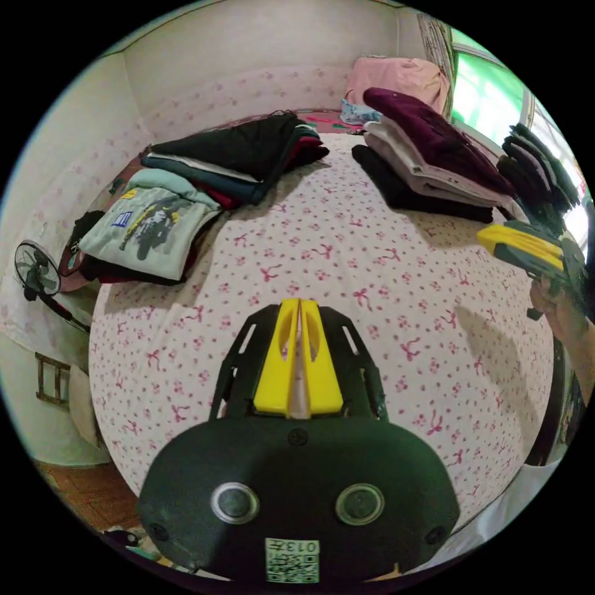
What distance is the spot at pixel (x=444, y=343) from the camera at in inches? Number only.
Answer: 7.2
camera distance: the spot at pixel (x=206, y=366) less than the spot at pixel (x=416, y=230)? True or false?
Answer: True.
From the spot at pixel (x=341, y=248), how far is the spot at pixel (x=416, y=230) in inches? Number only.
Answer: 6.3
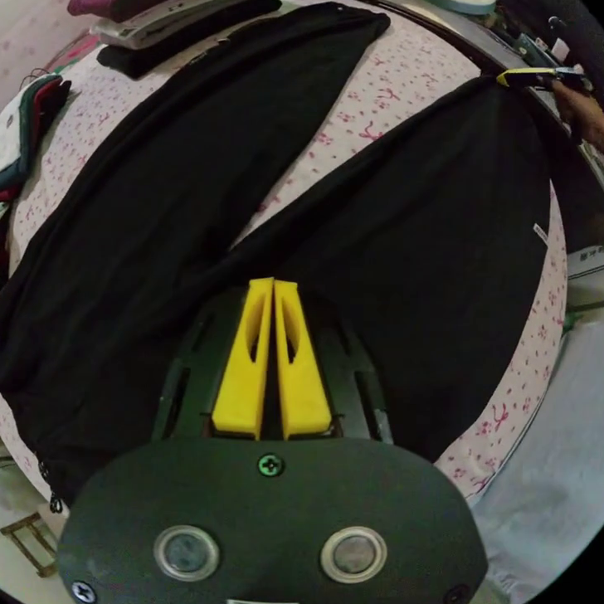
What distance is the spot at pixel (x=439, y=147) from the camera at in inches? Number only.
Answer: 7.8
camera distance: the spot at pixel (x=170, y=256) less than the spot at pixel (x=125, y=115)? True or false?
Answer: True.
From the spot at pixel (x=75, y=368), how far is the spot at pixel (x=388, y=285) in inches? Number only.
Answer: 12.4
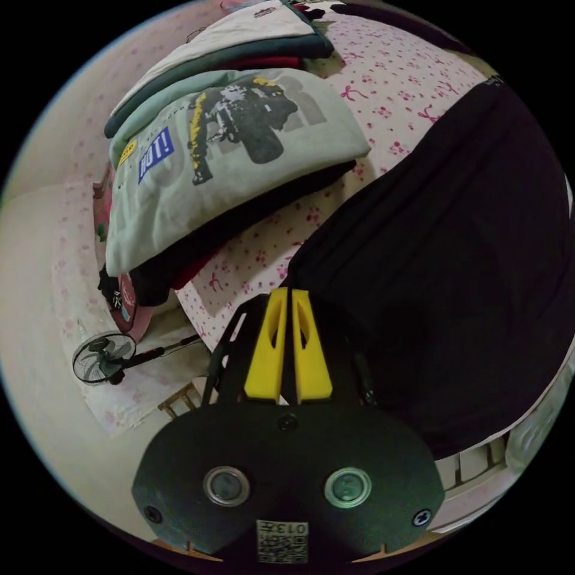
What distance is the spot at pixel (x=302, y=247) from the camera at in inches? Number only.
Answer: 6.2
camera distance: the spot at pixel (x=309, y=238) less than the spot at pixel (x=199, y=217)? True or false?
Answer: False.
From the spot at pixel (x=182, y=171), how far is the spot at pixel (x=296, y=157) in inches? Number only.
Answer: 3.0
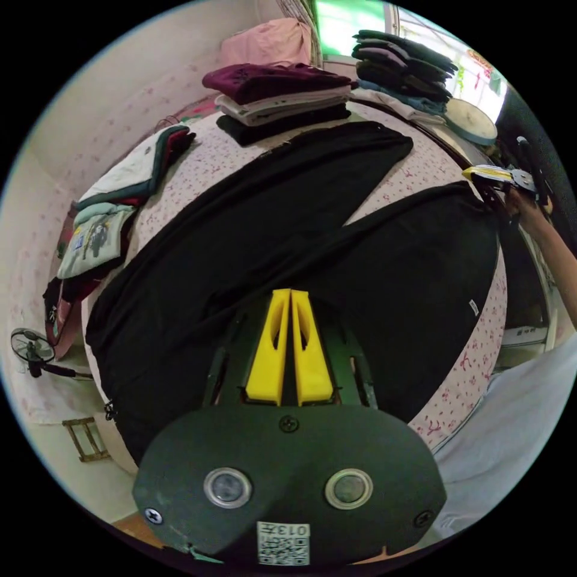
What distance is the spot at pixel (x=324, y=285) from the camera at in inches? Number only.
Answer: 8.3
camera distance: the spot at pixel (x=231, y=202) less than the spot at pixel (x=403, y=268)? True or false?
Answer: False.
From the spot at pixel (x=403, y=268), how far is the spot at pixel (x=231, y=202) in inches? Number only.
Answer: 11.8
